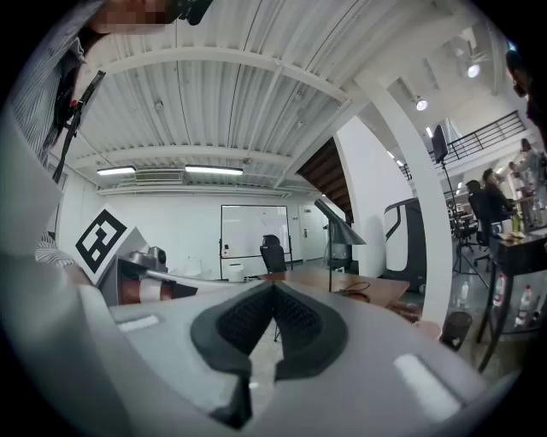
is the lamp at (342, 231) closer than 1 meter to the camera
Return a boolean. true
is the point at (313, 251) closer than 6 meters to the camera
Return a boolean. true
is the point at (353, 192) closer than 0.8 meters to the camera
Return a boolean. false
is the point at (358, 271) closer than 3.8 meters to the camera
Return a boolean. true
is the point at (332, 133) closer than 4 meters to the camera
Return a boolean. true
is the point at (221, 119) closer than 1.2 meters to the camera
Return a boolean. false
